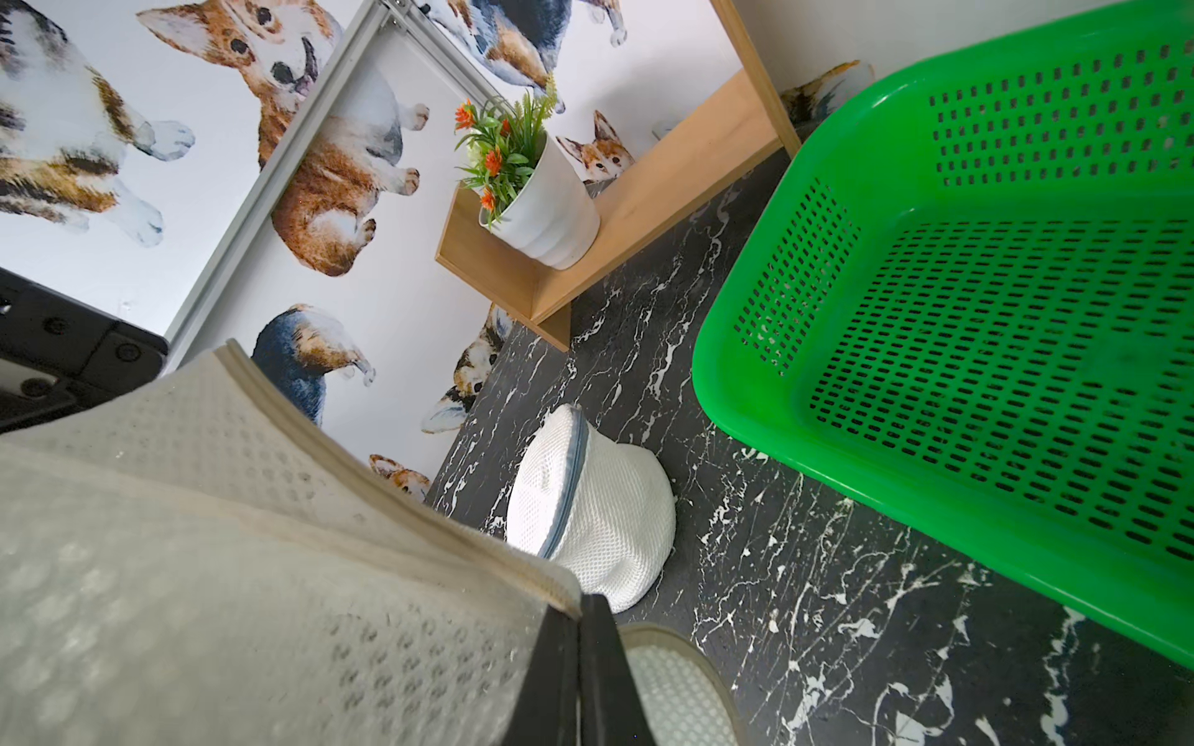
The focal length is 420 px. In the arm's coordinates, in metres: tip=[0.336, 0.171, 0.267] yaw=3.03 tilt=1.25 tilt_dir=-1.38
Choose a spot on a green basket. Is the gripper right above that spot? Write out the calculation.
Green basket: pixel (947, 340)
Going straight down, the gripper lands at: (667, 637)
Error right in the picture ≈ 0.116 m
Error up in the picture ≈ 0.178 m
Picture right, in the arm's axes = (cos(yaw), sin(yaw)) = (cos(3.03), sin(3.03)) = (-0.994, 0.111)
Picture up, in the arm's axes = (-sin(yaw), cos(yaw)) = (-0.111, -0.994)
Move = error right × picture right + error up × picture up = 0.116 × (-0.994, 0.111) + 0.178 × (-0.111, -0.994) = (-0.135, -0.164) m
Goal = tip + move = (0.336, 0.171) + (-0.135, -0.164) = (0.201, 0.007) m
Length of the move = √((-0.135)² + (-0.164)²) = 0.212 m
Lined up (within 0.02 m)? 0.212 ≥ 0.02, so no
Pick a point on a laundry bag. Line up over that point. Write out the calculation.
Laundry bag: pixel (591, 516)
Going straight down, the gripper lands at: (667, 637)
Error right in the picture ≈ -0.137 m
Error up in the picture ≈ 0.104 m
Picture right, in the arm's axes = (cos(yaw), sin(yaw)) = (cos(3.03), sin(3.03)) = (-0.994, 0.111)
Picture up, in the arm's axes = (-sin(yaw), cos(yaw)) = (-0.111, -0.994)
Move = error right × picture right + error up × picture up = -0.137 × (-0.994, 0.111) + 0.104 × (-0.111, -0.994) = (0.125, -0.119) m
Goal = tip + move = (0.336, 0.171) + (0.125, -0.119) = (0.461, 0.052) m
Length of the move = √(0.125² + (-0.119)²) = 0.173 m
Lined up to begin with (within 0.02 m)? 0.173 ≥ 0.02, so no
